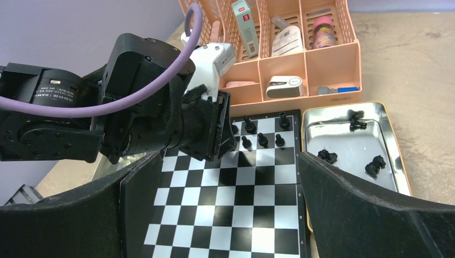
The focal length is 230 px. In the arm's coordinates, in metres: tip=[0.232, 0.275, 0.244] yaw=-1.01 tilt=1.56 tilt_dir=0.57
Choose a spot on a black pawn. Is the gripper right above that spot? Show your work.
Black pawn: pixel (280, 141)
Where the gripper would land: (286, 238)
Error right in the image: about 0.012 m (as if seen from straight overhead; perspective puts the point's pixel left of the landing spot)
Error up in the image: about 0.147 m
Image right, in the arm's axes = (cos(yaw), sin(yaw)) = (cos(-1.01), sin(-1.01)) = (0.532, -0.847)
Image up, in the arm's axes = (-sin(yaw), cos(yaw)) = (0.847, 0.532)
Move = error right * image right + error up * image up = 0.012 * (0.532, -0.847) + 0.147 * (0.847, 0.532) = (0.131, 0.068) m
New position = tip + move = (0.232, 0.275) + (0.131, 0.068) = (0.363, 0.343) m
Distance to move = sqrt(0.131^2 + 0.068^2) = 0.148 m
Lined up (within 0.02 m)? 0.148 >= 0.02, so no
